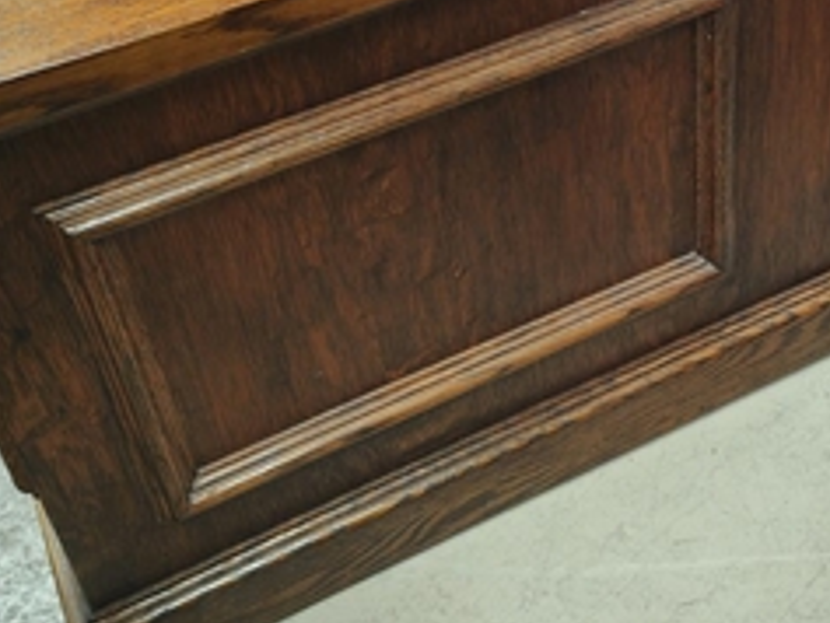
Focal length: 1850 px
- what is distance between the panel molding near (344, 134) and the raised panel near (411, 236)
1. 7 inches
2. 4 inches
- 2. 4 inches
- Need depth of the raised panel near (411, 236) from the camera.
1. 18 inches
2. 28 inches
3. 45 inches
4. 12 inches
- 3. 45 inches
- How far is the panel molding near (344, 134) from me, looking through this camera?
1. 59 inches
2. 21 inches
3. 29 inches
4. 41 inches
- 4. 41 inches
